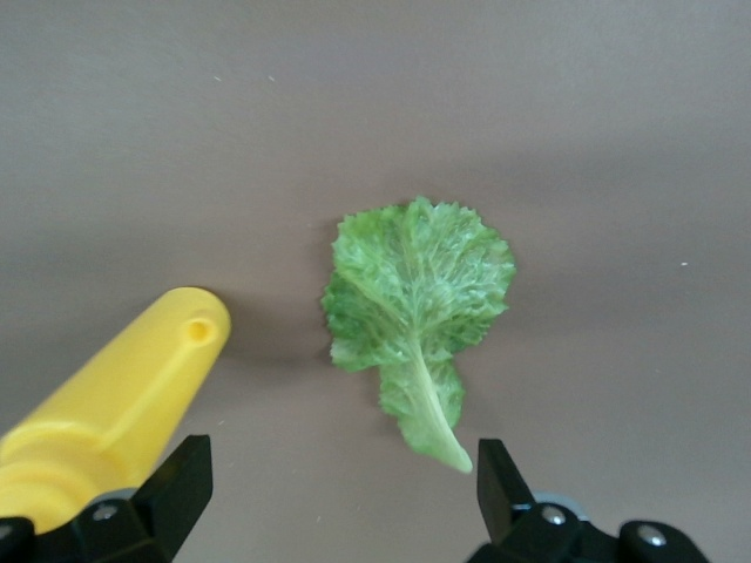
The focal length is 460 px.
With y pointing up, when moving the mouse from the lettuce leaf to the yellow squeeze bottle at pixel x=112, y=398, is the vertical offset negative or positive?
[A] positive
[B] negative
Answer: B
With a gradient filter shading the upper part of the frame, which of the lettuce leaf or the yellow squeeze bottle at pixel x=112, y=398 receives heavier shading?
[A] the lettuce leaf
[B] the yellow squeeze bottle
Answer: A
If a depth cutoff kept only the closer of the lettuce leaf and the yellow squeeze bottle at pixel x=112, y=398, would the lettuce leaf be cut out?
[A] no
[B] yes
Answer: B
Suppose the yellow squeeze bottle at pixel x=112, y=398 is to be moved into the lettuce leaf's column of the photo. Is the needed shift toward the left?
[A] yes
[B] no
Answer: B
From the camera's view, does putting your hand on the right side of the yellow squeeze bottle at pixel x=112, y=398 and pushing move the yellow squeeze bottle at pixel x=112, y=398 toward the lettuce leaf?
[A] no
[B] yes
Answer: A
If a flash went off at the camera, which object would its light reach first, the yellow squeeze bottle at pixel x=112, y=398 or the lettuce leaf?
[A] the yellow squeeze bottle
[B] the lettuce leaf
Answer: A
